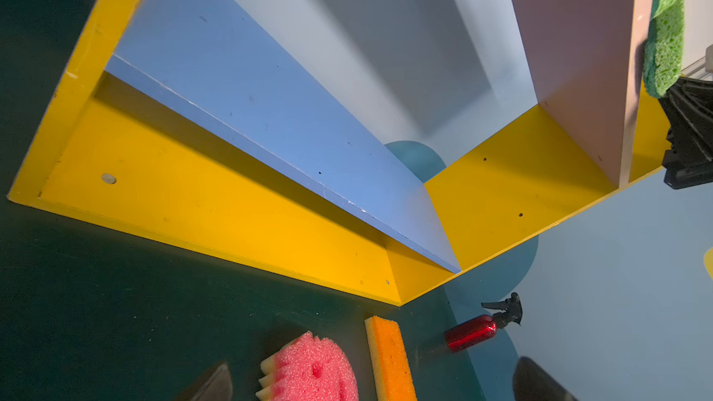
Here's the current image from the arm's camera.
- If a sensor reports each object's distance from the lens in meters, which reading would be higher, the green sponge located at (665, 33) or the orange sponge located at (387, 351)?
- The orange sponge.
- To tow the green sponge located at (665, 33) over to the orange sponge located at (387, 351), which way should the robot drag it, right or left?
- Left.
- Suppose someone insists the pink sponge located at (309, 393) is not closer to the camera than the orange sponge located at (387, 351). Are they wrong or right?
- Wrong.
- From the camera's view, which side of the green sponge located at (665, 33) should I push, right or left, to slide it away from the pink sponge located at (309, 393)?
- Left.
